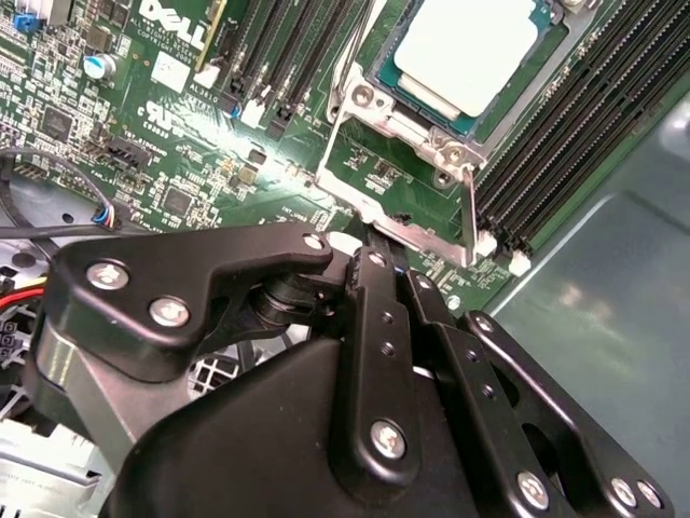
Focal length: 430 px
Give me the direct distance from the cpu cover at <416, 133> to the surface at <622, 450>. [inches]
roughly 5.2 in
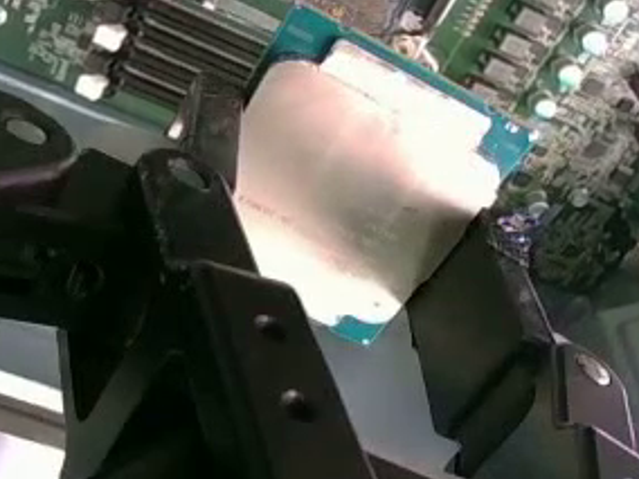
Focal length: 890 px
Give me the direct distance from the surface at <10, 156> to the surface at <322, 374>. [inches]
roughly 1.7 in
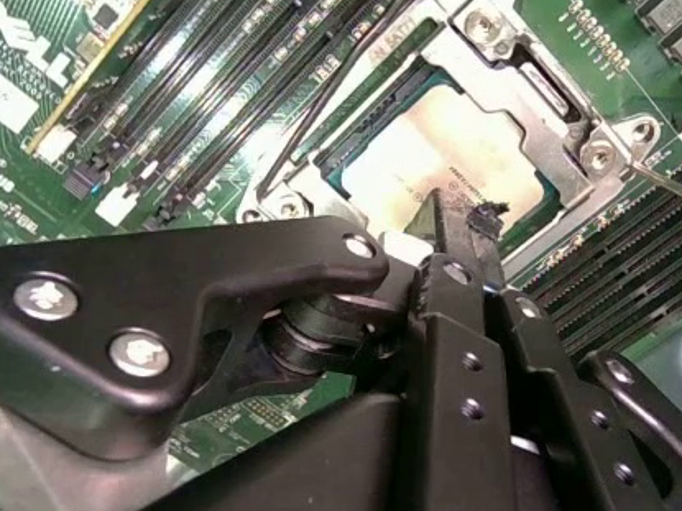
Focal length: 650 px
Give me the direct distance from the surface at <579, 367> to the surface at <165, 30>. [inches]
roughly 4.9 in
